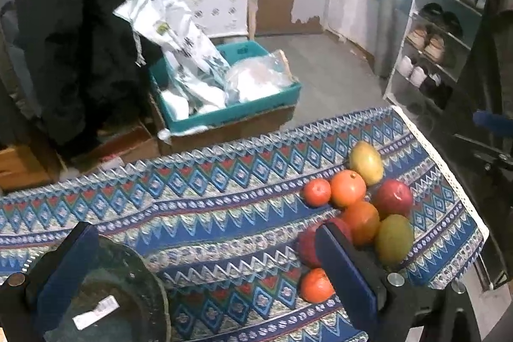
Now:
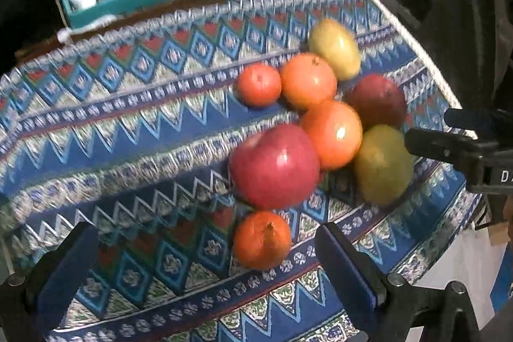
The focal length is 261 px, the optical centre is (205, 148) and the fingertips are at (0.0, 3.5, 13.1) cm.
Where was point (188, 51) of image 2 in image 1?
[270, 167]
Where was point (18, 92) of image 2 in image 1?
[148, 180]
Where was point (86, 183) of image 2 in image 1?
[209, 249]
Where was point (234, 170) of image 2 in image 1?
[300, 245]
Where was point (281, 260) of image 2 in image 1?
[327, 299]
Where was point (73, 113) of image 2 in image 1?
[196, 203]
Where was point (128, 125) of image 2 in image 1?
[234, 215]
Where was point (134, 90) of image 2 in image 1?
[236, 191]
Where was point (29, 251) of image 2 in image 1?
[168, 289]
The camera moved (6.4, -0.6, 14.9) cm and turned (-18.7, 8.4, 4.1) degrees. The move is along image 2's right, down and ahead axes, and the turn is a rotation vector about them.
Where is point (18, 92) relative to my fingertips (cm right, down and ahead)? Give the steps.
Same point in image 1: (148, 180)
Lens distortion: too large to triangulate
Depth: about 23.2 cm
Right of the camera: about -20.9 cm
Down from the camera: about -6.2 cm
From the fingertips = (right, down, depth) - fingertips = (-20.9, -6.2, 23.2) - (0.0, 3.5, 13.1) = (-20.9, -9.7, 10.1) cm
If I closed now, would that point be between the fingertips? no
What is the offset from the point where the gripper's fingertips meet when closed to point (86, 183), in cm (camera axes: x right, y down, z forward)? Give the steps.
Same point in image 1: (209, 249)
Lens distortion: too large to triangulate
Depth: about 21.2 cm
Right of the camera: about -10.4 cm
Down from the camera: about 3.1 cm
From the fingertips = (right, down, depth) - fingertips = (-10.4, 3.1, 21.2) - (0.0, 3.5, 13.1) = (-10.4, -0.4, 8.1) cm
If I closed now, would that point be between the fingertips? no
